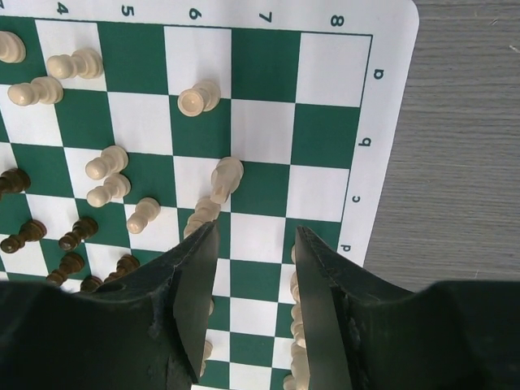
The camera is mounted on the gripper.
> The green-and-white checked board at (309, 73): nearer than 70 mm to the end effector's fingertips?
Nope
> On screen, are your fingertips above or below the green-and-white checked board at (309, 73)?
Below
